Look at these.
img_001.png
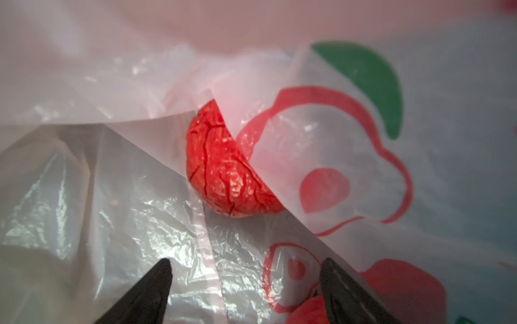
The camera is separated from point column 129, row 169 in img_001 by 13.9 centimetres.
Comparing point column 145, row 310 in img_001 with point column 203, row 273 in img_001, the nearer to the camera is point column 145, row 310 in img_001.
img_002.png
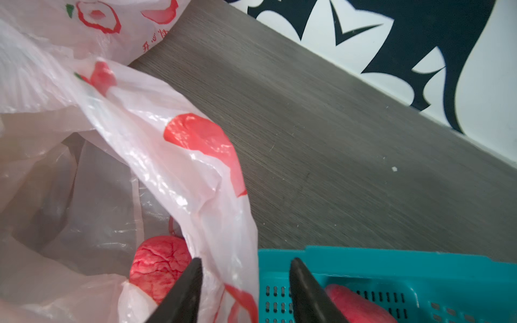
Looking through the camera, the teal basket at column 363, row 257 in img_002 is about 13.3 centimetres away.
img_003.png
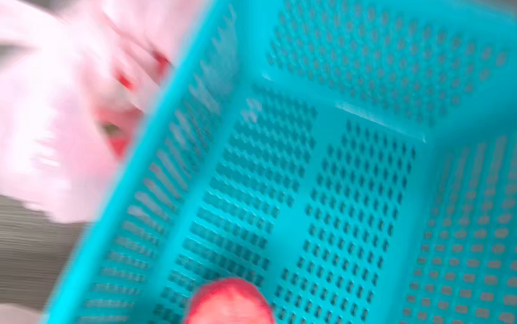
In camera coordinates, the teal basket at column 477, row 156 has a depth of 30.4 centimetres.
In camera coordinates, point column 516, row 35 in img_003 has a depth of 25.8 centimetres.
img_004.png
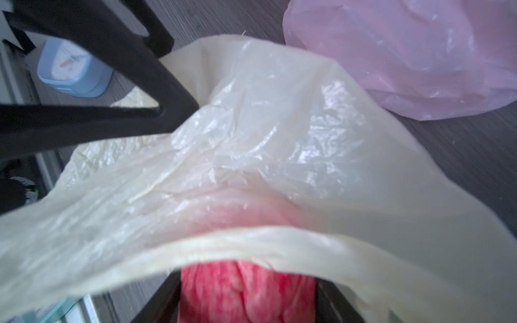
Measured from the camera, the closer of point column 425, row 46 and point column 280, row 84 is point column 280, row 84.
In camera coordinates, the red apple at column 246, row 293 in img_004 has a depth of 6.3 centimetres.
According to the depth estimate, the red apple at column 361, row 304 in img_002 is 16.9 centimetres from the camera.
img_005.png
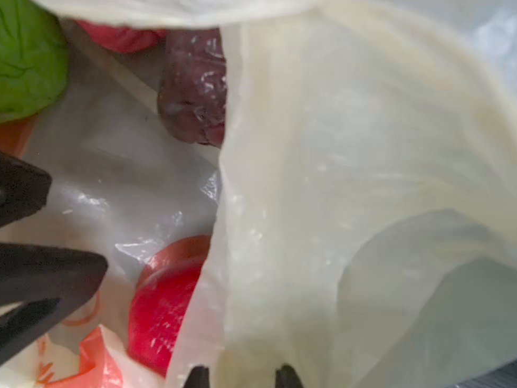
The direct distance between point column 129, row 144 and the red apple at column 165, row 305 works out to 7.6 centimetres.
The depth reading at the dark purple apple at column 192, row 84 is 9.5 centimetres.
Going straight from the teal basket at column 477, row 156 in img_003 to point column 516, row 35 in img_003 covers 8.9 centimetres.
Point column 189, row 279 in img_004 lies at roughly 7.0 centimetres from the camera.
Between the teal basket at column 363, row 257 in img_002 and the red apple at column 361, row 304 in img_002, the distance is 7.3 centimetres.
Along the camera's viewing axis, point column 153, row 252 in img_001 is 13.4 centimetres out.
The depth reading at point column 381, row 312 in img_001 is 6.0 centimetres.
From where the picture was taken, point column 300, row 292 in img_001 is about 12.5 centimetres away.
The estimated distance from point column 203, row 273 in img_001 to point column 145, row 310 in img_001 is 6.3 centimetres.
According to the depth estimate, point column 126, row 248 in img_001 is 13.6 centimetres from the camera.
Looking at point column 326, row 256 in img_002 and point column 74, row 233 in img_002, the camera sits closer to point column 326, row 256 in img_002.
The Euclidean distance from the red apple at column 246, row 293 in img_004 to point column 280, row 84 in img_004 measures 7.6 centimetres.
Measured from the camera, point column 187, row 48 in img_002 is 31.6 centimetres away.
